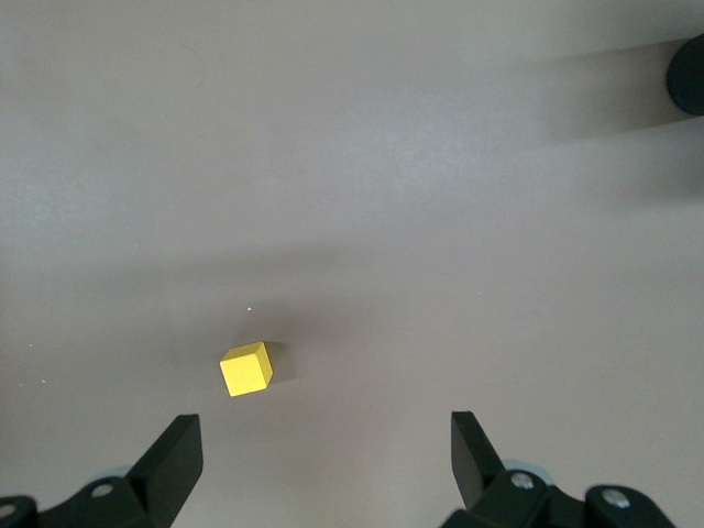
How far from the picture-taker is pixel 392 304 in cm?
57.0

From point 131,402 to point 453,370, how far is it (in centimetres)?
45.3

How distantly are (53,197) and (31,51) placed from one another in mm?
179

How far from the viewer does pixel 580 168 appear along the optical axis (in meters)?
0.539

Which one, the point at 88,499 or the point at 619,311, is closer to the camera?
the point at 88,499

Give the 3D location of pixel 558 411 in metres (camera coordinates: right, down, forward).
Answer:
(0.285, 0.205, 0.592)

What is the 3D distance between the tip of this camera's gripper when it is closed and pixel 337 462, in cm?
49.6

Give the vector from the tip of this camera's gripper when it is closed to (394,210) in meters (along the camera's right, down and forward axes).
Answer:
(0.062, -0.131, 0.386)

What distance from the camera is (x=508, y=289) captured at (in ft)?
1.853

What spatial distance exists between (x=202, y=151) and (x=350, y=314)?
0.931 ft

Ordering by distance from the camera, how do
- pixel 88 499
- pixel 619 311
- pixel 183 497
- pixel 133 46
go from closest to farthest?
pixel 88 499, pixel 183 497, pixel 133 46, pixel 619 311

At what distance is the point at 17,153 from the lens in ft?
1.780

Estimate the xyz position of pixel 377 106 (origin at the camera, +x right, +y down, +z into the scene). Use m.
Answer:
(0.029, -0.199, 0.530)

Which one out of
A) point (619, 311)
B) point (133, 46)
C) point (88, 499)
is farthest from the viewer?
point (619, 311)

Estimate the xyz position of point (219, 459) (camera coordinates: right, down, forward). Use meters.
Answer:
(-0.194, 0.278, 0.608)

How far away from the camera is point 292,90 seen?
1.732 feet

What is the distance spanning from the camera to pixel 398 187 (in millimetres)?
545

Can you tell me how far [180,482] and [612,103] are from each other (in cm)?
60.8

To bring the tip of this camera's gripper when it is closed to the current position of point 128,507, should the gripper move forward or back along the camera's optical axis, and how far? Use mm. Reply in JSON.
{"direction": "back", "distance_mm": 67}

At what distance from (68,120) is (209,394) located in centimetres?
40.3

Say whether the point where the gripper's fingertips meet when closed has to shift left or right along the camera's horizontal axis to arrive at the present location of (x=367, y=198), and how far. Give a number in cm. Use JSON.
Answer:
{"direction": "right", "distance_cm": 2.8}

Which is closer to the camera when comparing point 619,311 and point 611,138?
point 611,138

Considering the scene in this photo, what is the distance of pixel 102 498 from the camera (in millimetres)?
100

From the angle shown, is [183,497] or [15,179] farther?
[15,179]

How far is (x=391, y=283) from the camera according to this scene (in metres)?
0.565

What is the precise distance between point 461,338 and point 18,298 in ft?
1.983

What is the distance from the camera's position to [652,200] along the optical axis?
0.544m
